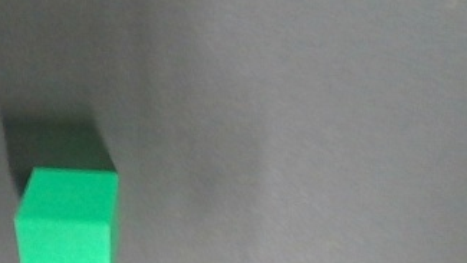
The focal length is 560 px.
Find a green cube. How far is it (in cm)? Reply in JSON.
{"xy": [68, 229], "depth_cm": 20.0}
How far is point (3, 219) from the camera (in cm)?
24.0
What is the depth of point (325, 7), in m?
0.188
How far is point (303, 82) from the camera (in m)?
0.203
